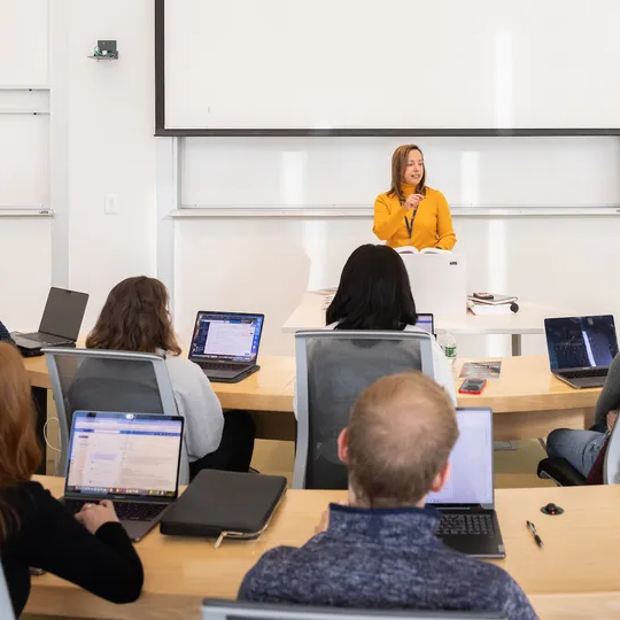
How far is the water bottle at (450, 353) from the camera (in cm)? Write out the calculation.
Edges: (436, 334), (454, 374)
Physical size ~ 18.5 cm
Size in the image = sqrt((454 - 436)**2 + (374 - 334)**2) = 44 px
Focal length ~ 820 px
Distance = focal length * physical size / size in the image = 820 * 18.5 / 44 = 344.8 cm
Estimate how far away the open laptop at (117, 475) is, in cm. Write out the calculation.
Edges: (132, 413), (132, 541)
Physical size ~ 30.2 cm
Size in the image = 541 - 413 = 128 px
Distance = focal length * physical size / size in the image = 820 * 30.2 / 128 = 193.5 cm
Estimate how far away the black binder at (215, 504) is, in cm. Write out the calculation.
Edges: (160, 532), (286, 479)
Physical size ~ 29.9 cm
Size in the image = sqrt((286 - 160)**2 + (532 - 479)**2) = 137 px
Distance = focal length * physical size / size in the image = 820 * 29.9 / 137 = 179.0 cm
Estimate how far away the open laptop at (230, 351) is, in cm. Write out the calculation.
Edges: (189, 345), (259, 345)
Physical size ~ 29.0 cm
Size in the image = 259 - 189 = 70 px
Distance = focal length * physical size / size in the image = 820 * 29.0 / 70 = 339.7 cm
